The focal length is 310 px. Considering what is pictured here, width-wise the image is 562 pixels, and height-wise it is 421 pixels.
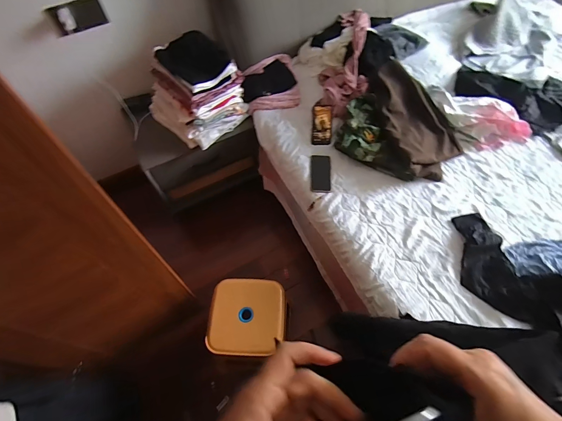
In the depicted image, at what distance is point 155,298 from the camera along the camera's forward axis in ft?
3.38

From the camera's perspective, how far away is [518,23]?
1.41m

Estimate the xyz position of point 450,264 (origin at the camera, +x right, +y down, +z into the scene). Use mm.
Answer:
(524, 168, 946)

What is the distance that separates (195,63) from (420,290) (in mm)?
1091

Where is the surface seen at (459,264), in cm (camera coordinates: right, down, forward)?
(55.1, 16.6, 94.3)

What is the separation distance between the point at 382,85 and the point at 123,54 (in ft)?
3.34

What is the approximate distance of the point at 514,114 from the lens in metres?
1.18

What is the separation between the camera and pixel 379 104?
1173mm

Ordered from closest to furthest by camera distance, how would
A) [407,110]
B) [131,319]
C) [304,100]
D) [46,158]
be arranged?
[46,158] → [131,319] → [407,110] → [304,100]

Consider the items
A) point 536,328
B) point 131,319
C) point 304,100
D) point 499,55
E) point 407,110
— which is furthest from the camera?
point 499,55

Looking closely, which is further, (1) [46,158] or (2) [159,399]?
(2) [159,399]

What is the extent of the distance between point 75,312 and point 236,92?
922 millimetres

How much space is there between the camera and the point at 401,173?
3.544ft

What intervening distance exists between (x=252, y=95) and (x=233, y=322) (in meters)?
0.94

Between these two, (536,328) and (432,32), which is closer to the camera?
(536,328)

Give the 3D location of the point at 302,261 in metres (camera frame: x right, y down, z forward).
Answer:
(0.126, 0.295, 1.775)

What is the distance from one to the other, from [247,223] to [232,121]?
2.144ft

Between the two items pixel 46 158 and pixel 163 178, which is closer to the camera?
pixel 46 158

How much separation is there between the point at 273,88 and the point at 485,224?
3.170 feet

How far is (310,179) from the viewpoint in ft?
3.69

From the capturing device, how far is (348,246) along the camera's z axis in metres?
1.00

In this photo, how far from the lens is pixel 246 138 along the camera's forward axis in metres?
1.48

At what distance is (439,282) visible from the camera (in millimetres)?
921
